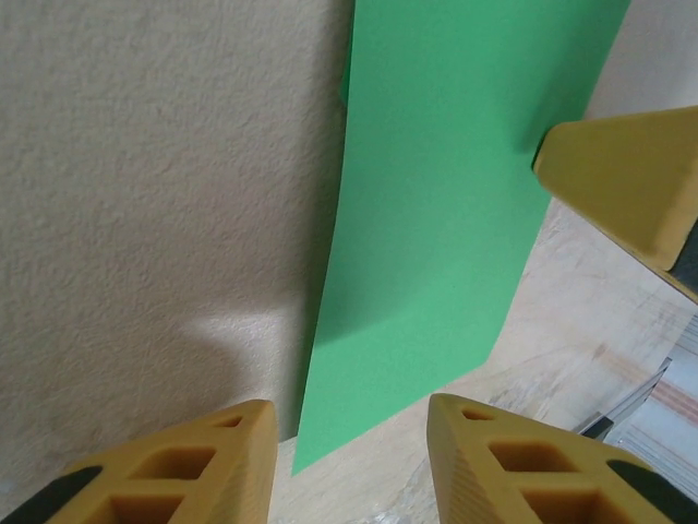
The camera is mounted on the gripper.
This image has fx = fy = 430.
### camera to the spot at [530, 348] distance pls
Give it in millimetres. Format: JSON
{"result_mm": 207}

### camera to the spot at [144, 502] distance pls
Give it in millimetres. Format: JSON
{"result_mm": 59}

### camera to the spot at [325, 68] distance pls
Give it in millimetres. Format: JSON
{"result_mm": 74}

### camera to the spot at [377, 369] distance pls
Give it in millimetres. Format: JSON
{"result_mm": 130}

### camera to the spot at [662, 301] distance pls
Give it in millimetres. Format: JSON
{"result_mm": 357}

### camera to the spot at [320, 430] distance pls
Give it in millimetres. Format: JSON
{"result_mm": 126}

